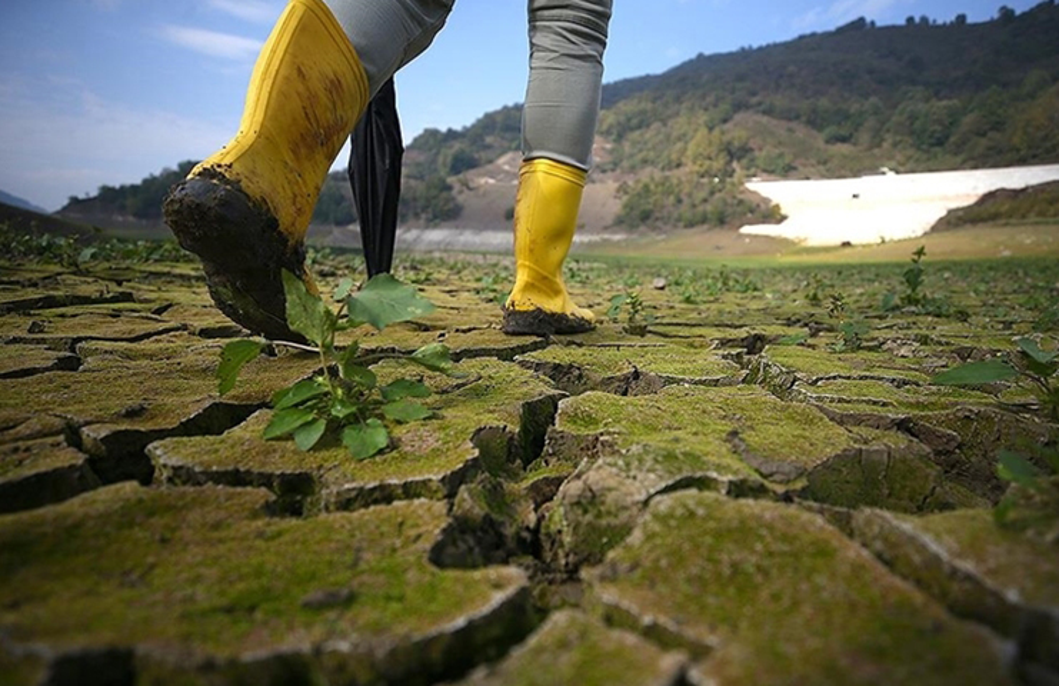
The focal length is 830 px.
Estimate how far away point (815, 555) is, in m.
0.528
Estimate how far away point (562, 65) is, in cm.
123.3
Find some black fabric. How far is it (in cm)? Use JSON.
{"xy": [378, 177], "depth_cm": 155.3}
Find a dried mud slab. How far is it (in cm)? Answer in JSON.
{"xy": [396, 472], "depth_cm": 66.3}
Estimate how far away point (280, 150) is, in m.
0.939
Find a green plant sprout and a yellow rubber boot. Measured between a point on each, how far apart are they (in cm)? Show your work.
Green plant sprout: at (343, 369), depth ~ 75.5 cm
Yellow rubber boot: at (545, 250), depth ~ 127.5 cm
Difference in the image plane ~ 25.3 cm
Depth difference = 127.5 - 75.5 = 52.0 cm
Distance = sqrt(difference in the image plane**2 + depth difference**2) = sqrt(25.3**2 + 52.0**2) = 57.8 cm
